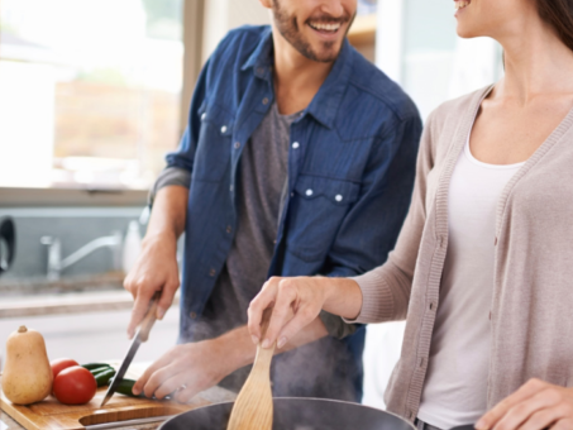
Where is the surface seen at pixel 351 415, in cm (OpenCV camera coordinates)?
(8, 26, 101)

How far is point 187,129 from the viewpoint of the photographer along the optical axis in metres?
1.81

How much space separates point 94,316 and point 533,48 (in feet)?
6.74

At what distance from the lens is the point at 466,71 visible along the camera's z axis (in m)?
2.53

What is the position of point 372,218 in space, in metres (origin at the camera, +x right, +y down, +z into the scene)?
(0.17, 0.01, 1.48)

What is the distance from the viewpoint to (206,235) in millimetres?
1639

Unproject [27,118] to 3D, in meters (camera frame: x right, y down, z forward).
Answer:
(-1.09, -0.41, 3.26)

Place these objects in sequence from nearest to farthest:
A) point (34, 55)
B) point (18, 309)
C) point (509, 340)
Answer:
point (509, 340)
point (18, 309)
point (34, 55)

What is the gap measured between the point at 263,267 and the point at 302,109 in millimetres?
341

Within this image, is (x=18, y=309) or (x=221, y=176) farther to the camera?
(x=18, y=309)

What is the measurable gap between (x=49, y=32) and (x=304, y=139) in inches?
83.3

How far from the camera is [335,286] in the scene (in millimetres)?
1188

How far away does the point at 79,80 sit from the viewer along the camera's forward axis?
3.36m

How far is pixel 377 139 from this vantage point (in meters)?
1.49

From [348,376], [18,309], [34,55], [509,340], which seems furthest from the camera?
[34,55]

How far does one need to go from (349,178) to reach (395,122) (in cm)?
14

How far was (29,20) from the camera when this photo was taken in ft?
10.6

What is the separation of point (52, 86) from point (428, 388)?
258cm

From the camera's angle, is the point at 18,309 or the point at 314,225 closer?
the point at 314,225

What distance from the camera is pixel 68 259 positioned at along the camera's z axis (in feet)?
10.7

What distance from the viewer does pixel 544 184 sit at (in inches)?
40.0

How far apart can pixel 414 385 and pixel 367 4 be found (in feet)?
7.61
